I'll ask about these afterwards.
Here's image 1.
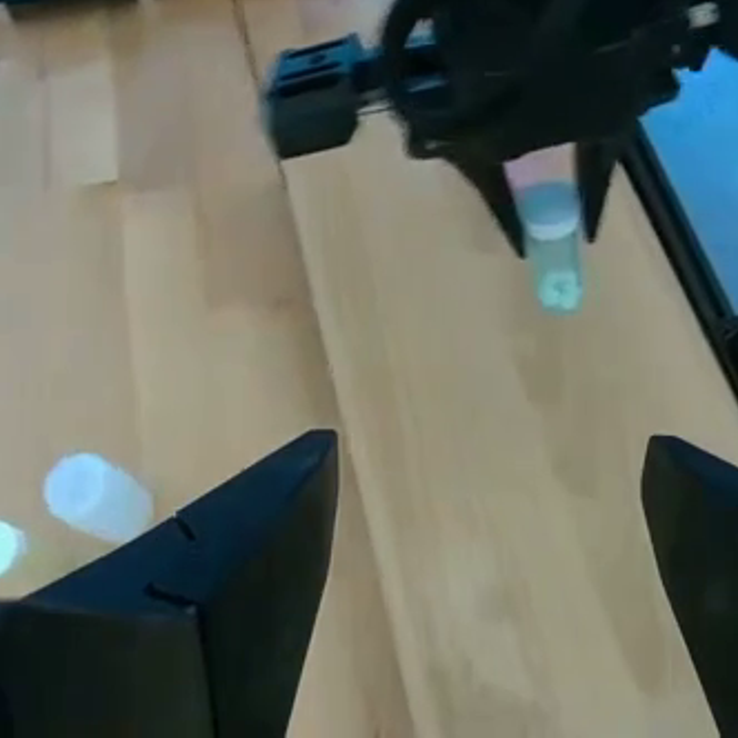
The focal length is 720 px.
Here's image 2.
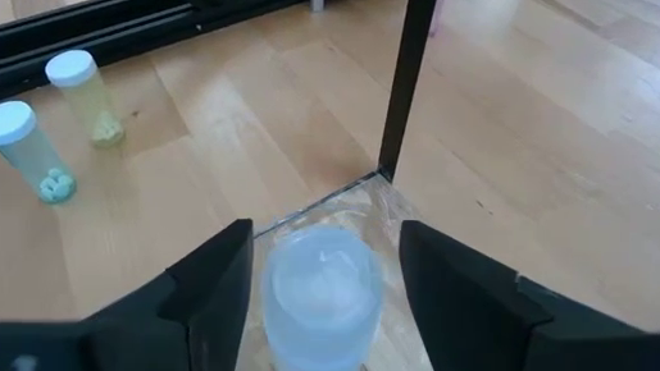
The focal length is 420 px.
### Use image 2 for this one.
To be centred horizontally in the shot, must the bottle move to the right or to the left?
right

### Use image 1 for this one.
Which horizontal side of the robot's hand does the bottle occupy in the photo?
right

